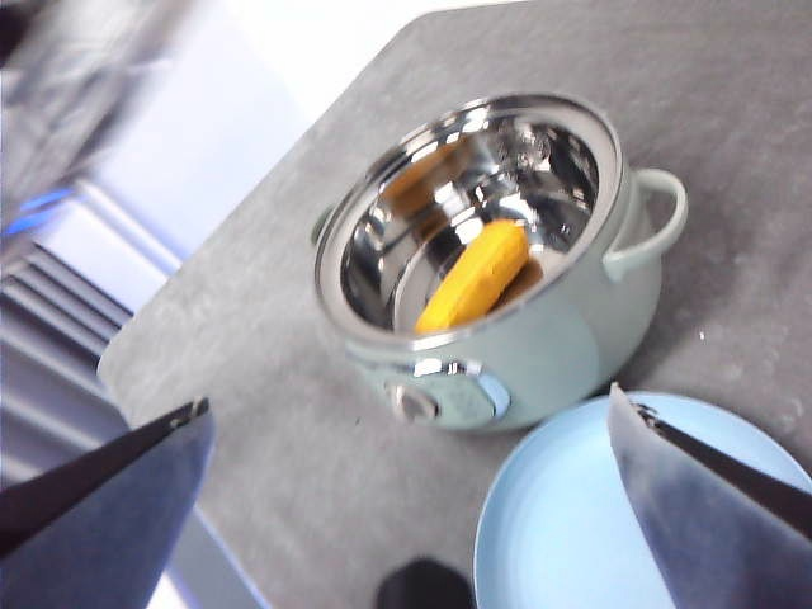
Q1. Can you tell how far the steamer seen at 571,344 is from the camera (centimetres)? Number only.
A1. 36.2

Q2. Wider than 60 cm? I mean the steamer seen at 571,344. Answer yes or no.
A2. No.

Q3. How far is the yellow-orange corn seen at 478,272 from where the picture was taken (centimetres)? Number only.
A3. 42.5

